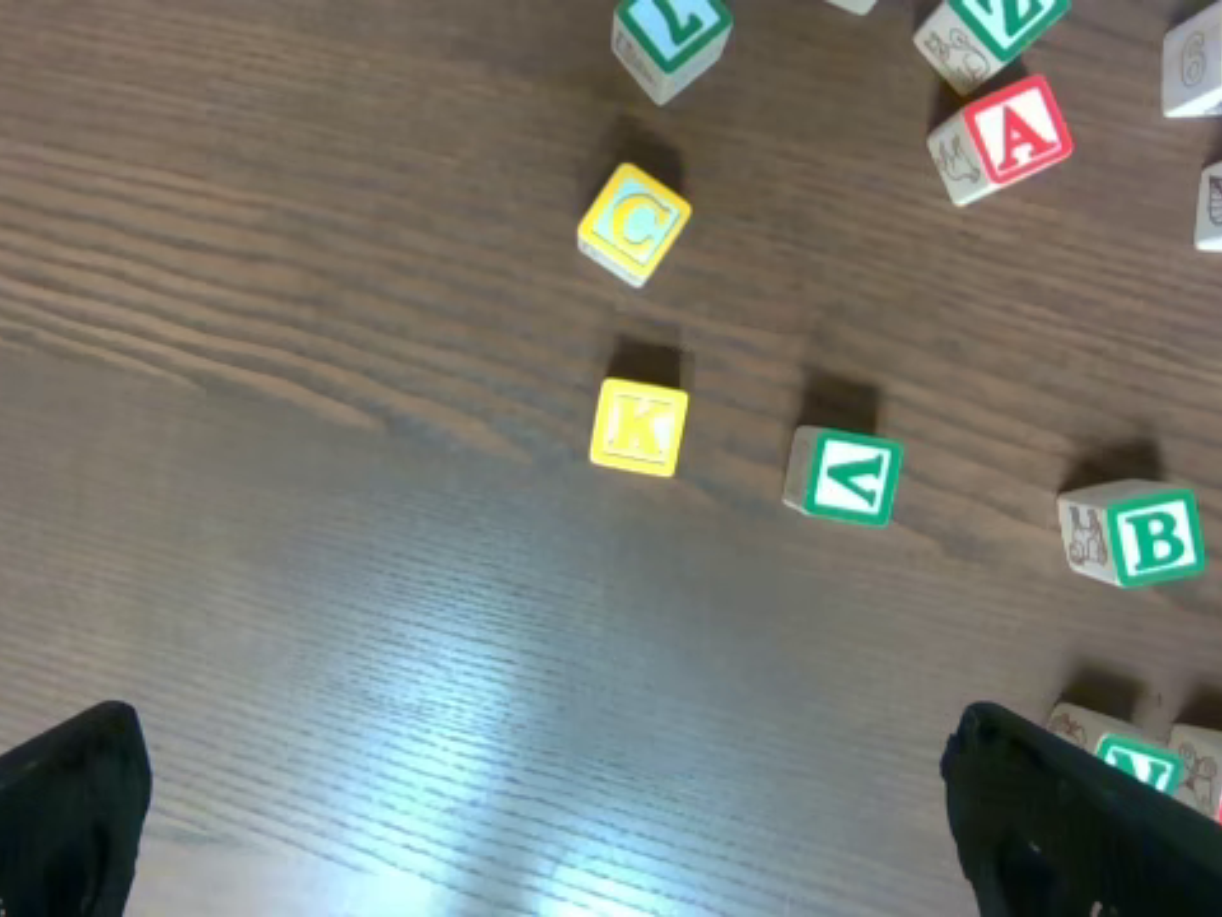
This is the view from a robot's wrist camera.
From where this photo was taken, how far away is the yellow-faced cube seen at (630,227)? About 284 mm.
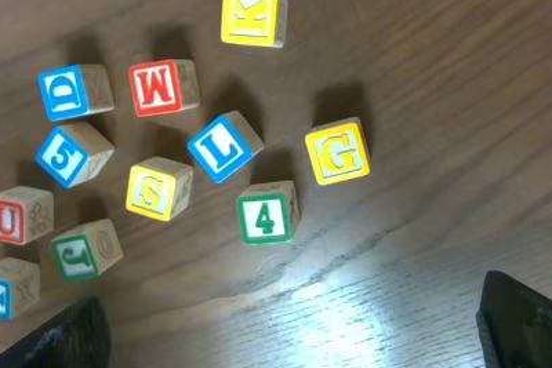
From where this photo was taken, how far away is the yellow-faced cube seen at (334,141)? About 245 mm.
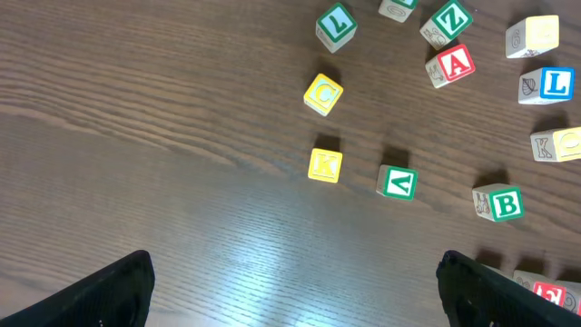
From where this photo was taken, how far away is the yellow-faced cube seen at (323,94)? About 291 mm.
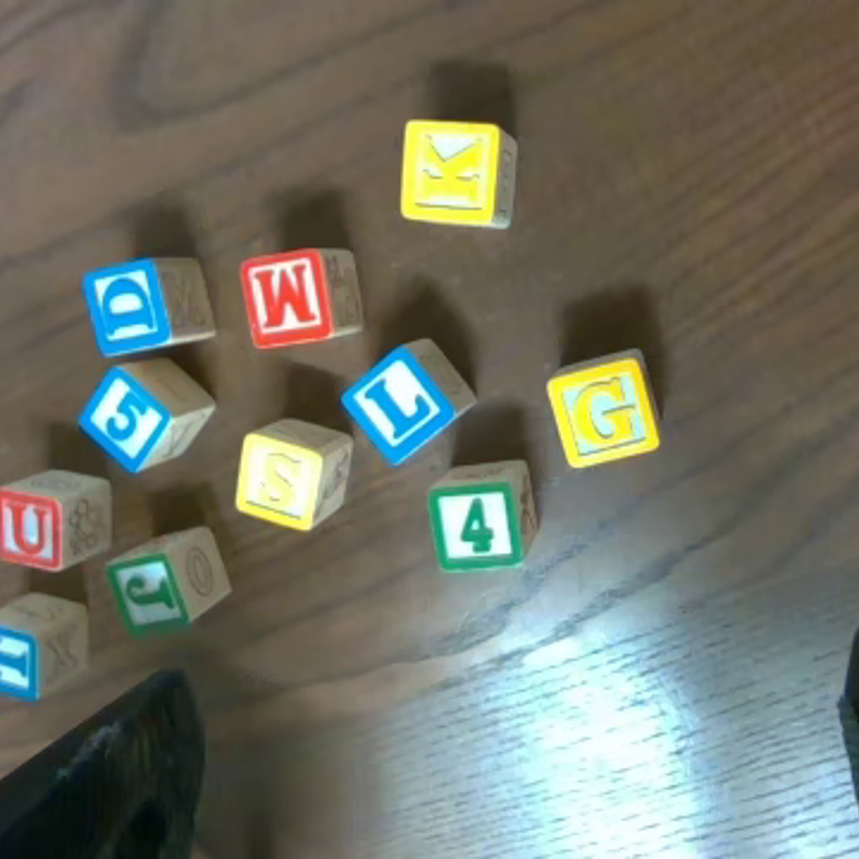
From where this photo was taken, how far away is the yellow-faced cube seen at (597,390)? About 244 mm.
